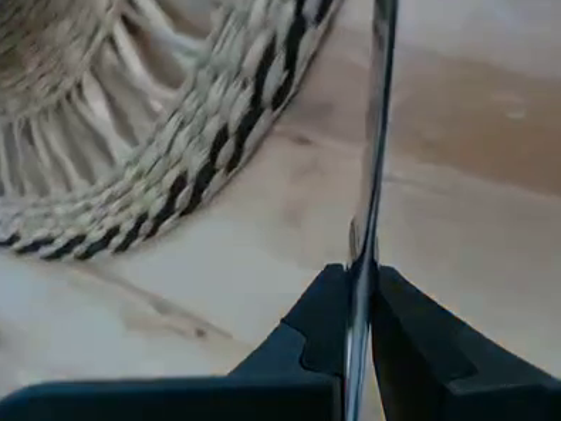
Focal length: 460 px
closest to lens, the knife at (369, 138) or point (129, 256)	knife at (369, 138)
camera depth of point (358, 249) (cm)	14.3
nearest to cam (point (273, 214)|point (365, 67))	point (365, 67)
